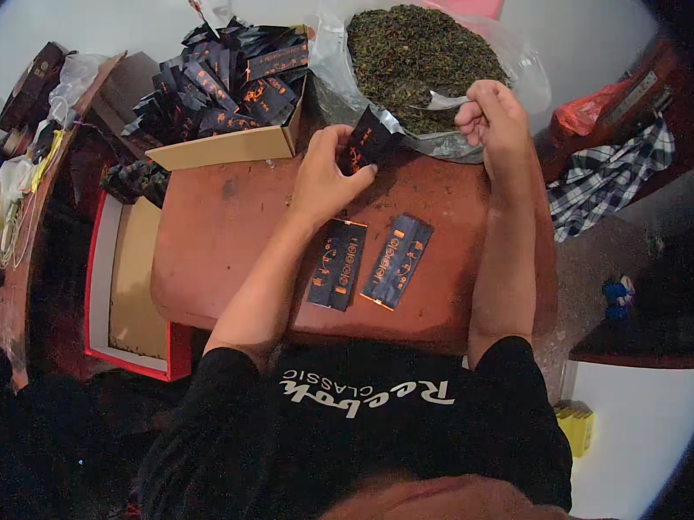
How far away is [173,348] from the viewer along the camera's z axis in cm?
44.7

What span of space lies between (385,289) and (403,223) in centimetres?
9.9

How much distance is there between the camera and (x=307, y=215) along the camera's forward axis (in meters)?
0.310

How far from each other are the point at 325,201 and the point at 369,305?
0.532 feet

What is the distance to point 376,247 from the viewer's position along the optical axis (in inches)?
15.42

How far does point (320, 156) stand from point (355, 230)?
13.0 cm

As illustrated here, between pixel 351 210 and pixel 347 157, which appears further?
pixel 351 210

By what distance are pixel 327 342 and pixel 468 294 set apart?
0.222 metres

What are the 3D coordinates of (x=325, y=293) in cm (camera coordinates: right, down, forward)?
(-2.9, 4.6, 36.6)

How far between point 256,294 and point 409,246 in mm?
220

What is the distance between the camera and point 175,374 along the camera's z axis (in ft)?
1.392

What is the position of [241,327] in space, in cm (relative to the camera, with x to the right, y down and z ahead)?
(-13.2, 8.5, 31.0)

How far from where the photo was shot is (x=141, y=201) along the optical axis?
588mm

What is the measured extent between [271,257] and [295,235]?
0.043 m

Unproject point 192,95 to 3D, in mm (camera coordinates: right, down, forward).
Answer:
(-232, -257, 302)

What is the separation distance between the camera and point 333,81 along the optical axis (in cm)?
30.6

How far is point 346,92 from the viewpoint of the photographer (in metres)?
0.316

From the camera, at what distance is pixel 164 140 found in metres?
0.330

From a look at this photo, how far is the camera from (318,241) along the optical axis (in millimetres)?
391

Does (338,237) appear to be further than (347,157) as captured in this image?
Yes

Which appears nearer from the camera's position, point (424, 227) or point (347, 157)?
point (347, 157)
